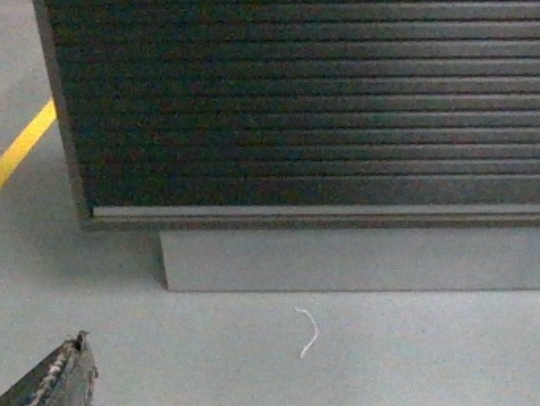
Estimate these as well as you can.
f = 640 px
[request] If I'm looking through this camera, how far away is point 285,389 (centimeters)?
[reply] Roughly 81.4 centimeters
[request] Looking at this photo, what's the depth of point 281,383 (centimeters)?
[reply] Roughly 82.4 centimeters
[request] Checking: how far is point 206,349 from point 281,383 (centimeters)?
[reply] Roughly 12.0 centimeters
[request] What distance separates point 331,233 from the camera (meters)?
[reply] Roughly 0.933 meters
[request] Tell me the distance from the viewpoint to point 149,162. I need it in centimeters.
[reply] Roughly 83.7 centimeters
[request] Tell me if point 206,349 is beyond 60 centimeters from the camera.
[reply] Yes
